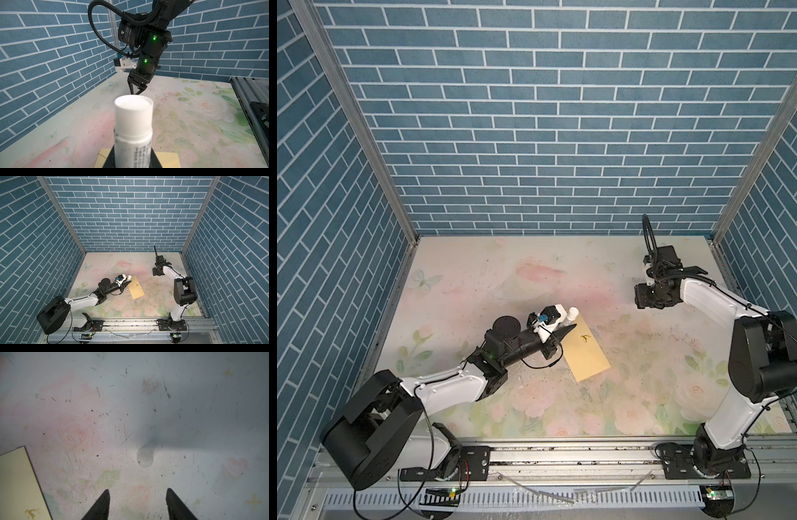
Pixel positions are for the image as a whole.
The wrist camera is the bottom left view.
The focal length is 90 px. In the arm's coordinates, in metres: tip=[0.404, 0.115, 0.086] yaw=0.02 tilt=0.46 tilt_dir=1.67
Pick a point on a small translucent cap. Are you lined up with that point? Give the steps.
Small translucent cap: pixel (145, 458)
Spot straight below the gripper: (137, 470)
Error right in the image: about 0.014 m
Error up in the image: about 0.021 m
Image right, in the arm's axes = (cos(yaw), sin(yaw)) = (cos(0.02), sin(0.02)) = (1.000, 0.020)
Image up, in the arm's axes = (-sin(yaw), cos(yaw)) = (-0.020, 1.000)
Move = error right * image right + error up * image up = 0.014 * (1.000, 0.020) + 0.021 * (-0.020, 1.000) = (0.014, 0.021) m
New position = tip + move = (0.404, 0.115) + (0.014, 0.021) = (0.418, 0.136) m
Length of the move = sqrt(0.014^2 + 0.021^2) = 0.025 m
Lined up (within 0.02 m)? 0.025 >= 0.02, so no
